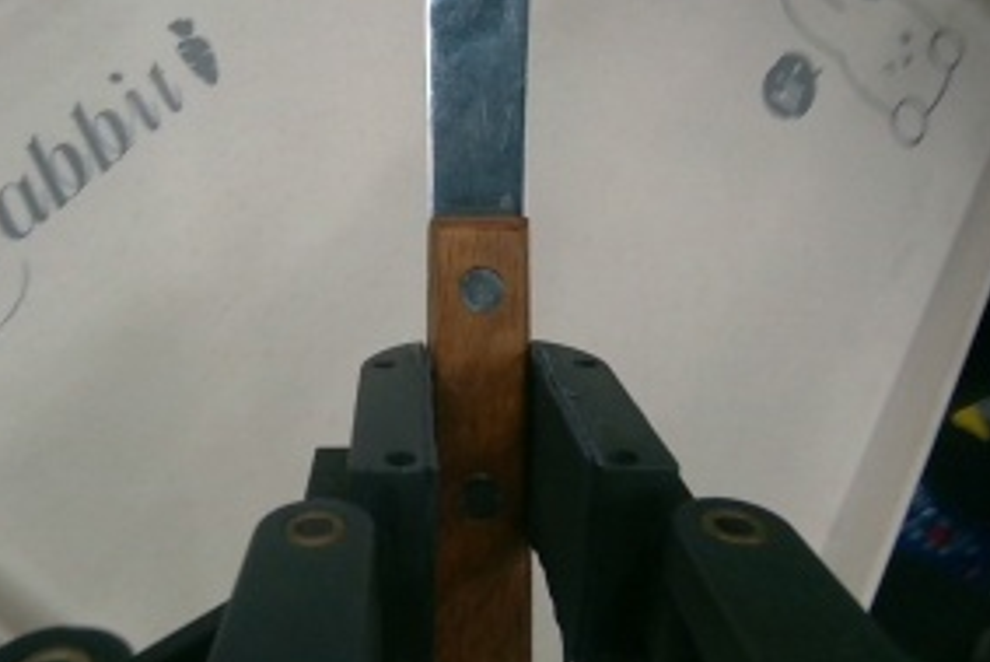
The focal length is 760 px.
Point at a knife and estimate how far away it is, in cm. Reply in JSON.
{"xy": [481, 334], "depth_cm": 9.0}
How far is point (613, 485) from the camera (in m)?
0.07
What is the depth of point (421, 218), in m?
0.20
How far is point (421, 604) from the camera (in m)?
0.07
